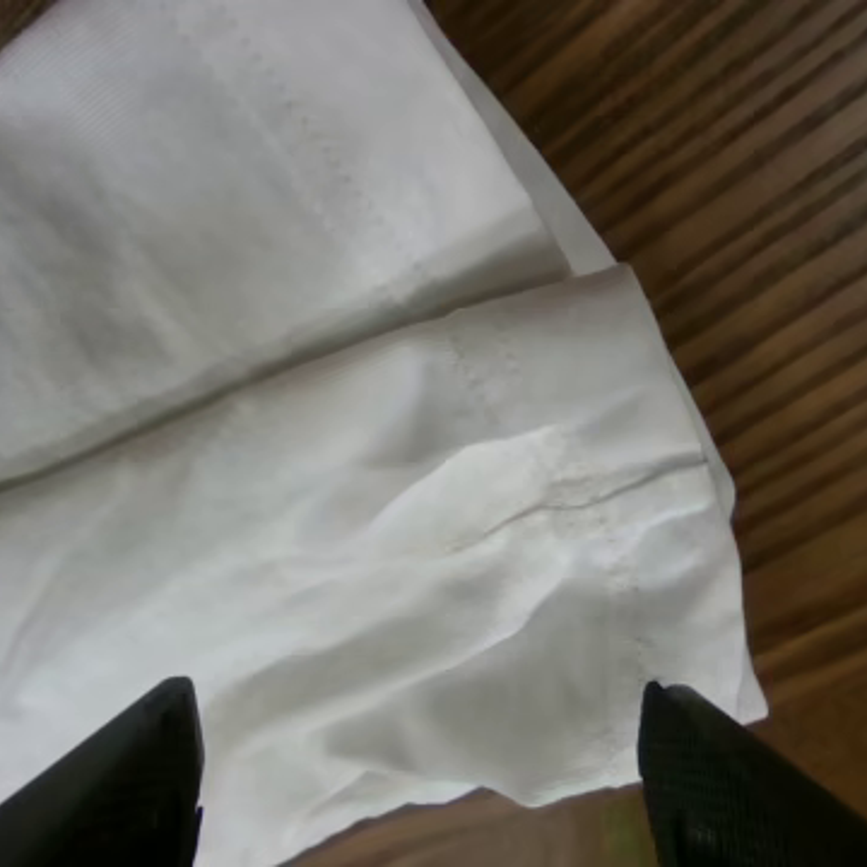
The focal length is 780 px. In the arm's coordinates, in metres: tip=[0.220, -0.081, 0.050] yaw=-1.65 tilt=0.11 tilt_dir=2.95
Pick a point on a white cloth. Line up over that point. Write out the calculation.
White cloth: pixel (384, 531)
Going straight down, the gripper lands at: (443, 466)
Offset right in the image ≈ -0.011 m
Offset up in the image ≈ -0.016 m
Image right, in the arm's axes = (cos(yaw), sin(yaw)) = (cos(-1.65), sin(-1.65)) = (-0.079, -0.997)
Image up, in the arm's axes = (-sin(yaw), cos(yaw)) = (0.997, -0.079)
Move = offset right * image right + offset up * image up = -0.011 * (-0.079, -0.997) + (-0.016) * (0.997, -0.079) = (-0.015, 0.012) m
Target = tip + move = (0.220, -0.081) + (-0.015, 0.012) = (0.205, -0.069) m
Distance to move = sqrt((-0.015)^2 + 0.012^2) = 0.019 m
Lined up before moving (within 0.02 m)? 0.019 < 0.02, so yes
